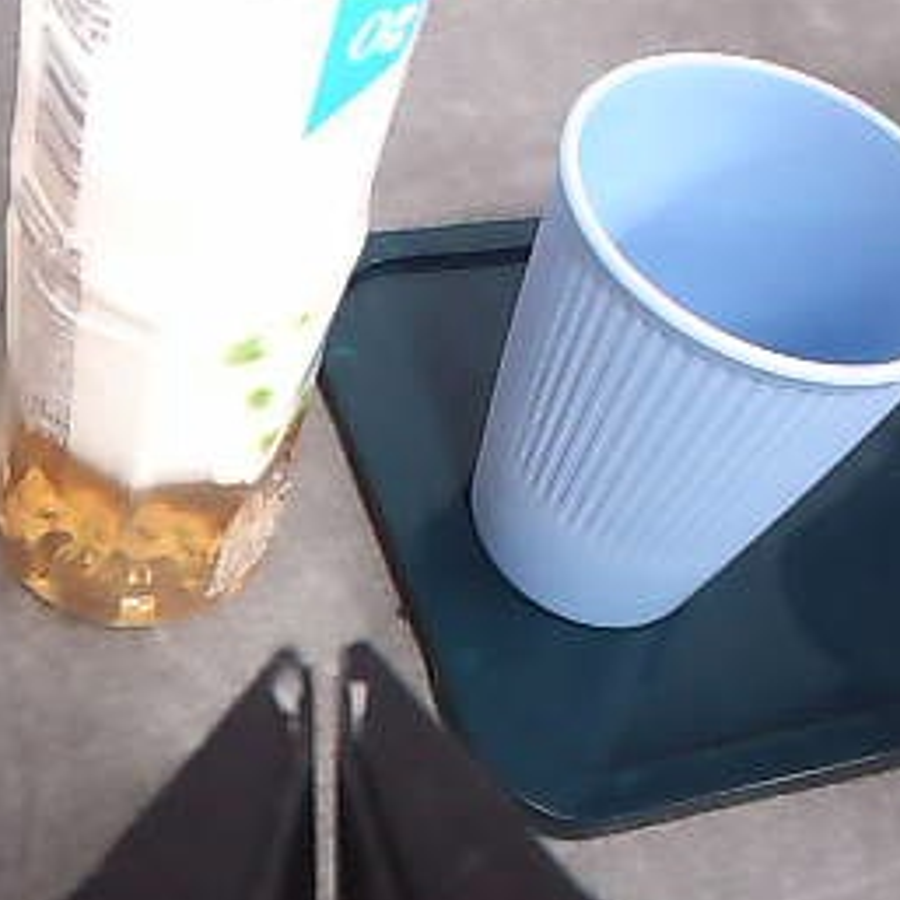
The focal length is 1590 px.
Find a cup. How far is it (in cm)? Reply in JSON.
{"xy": [758, 267], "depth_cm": 34.0}
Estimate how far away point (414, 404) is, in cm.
38.3
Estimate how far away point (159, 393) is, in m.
0.280
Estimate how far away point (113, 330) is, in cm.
26.7
